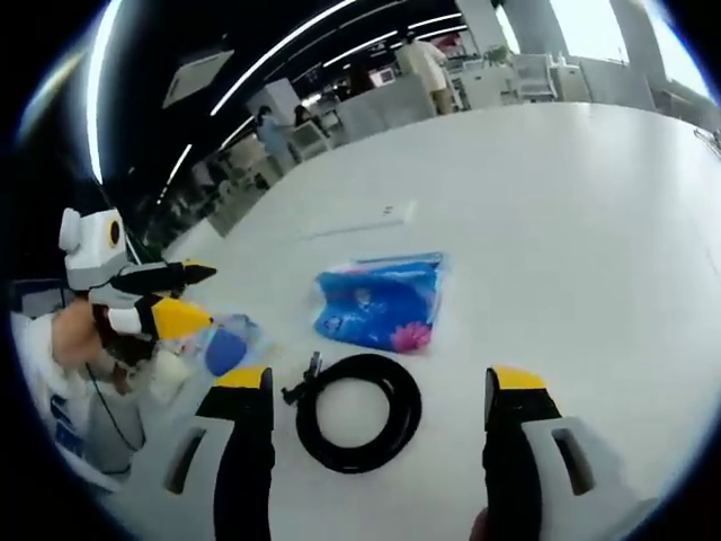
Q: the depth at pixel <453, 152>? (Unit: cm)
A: 43.8 cm
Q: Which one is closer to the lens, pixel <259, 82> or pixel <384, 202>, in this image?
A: pixel <384, 202>
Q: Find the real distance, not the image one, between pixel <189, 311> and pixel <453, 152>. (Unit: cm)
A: 50.4 cm
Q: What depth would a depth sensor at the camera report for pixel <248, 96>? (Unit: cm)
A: 353.8 cm
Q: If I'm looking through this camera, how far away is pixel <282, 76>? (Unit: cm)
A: 357.8 cm
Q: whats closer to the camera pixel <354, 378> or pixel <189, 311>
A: pixel <189, 311>
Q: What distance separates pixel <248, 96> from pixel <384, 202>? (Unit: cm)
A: 531.2 cm
